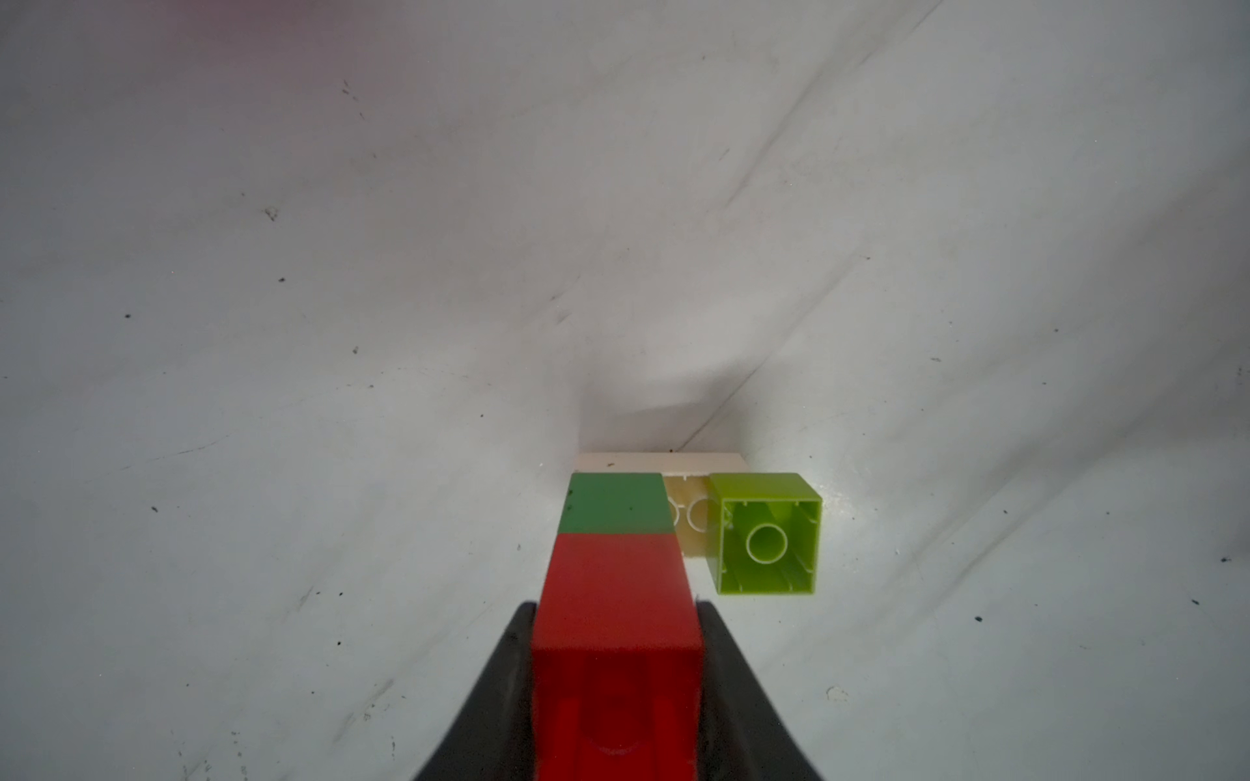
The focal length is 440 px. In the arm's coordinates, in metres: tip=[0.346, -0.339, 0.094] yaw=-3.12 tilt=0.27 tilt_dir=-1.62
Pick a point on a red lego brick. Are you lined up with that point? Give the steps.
Red lego brick: pixel (618, 638)
Where the gripper would land: (620, 629)
Gap right in the image ≈ -0.001 m
Gap up in the image ≈ 0.010 m (measured parallel to the ground, though from here the point appears below the landing spot)
Image right, in the arm's axes = (cos(yaw), sin(yaw)) = (cos(-3.12), sin(-3.12)) = (-1.000, -0.022)
Image up, in the arm's axes = (-sin(yaw), cos(yaw)) = (0.022, -1.000)
Move = gap right * image right + gap up * image up = -0.001 * (-1.000, -0.022) + 0.010 * (0.022, -1.000) = (0.001, -0.010) m
New position = tip + move = (0.346, -0.339) + (0.001, -0.010) = (0.347, -0.349) m
Distance to move = sqrt(0.001^2 + (-0.010)^2) = 0.010 m
Lined up (within 0.02 m)? 0.010 < 0.02, so yes
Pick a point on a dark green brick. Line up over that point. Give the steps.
Dark green brick: pixel (609, 502)
Where the gripper would land: (620, 629)
Gap right in the image ≈ -0.003 m
Gap up in the image ≈ 0.010 m
Image right, in the arm's axes = (cos(yaw), sin(yaw)) = (cos(-3.12), sin(-3.12)) = (-1.000, -0.022)
Image up, in the arm's axes = (-sin(yaw), cos(yaw)) = (0.022, -1.000)
Move = gap right * image right + gap up * image up = -0.003 * (-1.000, -0.022) + 0.010 * (0.022, -1.000) = (0.003, -0.010) m
New position = tip + move = (0.346, -0.339) + (0.003, -0.010) = (0.349, -0.349) m
Distance to move = sqrt(0.003^2 + (-0.010)^2) = 0.010 m
Lined up before the move (within 0.02 m)? 0.010 < 0.02, so yes
